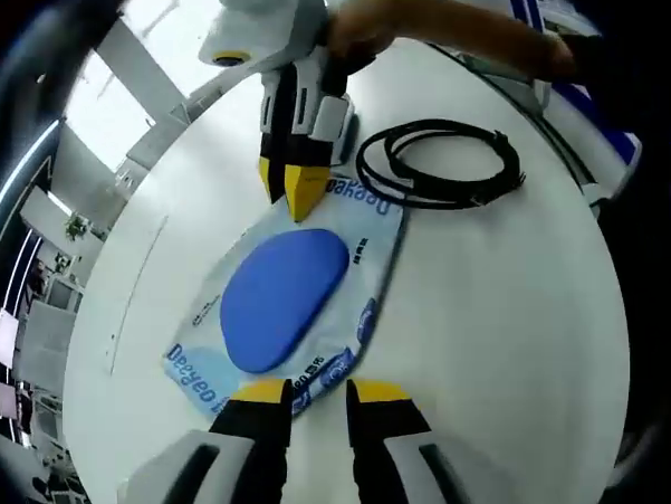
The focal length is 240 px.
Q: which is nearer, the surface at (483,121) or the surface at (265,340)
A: The surface at (265,340).
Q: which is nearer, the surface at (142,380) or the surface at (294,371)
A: The surface at (294,371).
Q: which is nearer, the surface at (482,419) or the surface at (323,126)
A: The surface at (482,419).
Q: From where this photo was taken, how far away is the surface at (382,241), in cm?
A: About 15.7 cm.
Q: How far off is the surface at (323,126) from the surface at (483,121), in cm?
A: About 21.0 cm.
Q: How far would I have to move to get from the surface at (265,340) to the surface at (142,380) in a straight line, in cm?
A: About 20.6 cm.
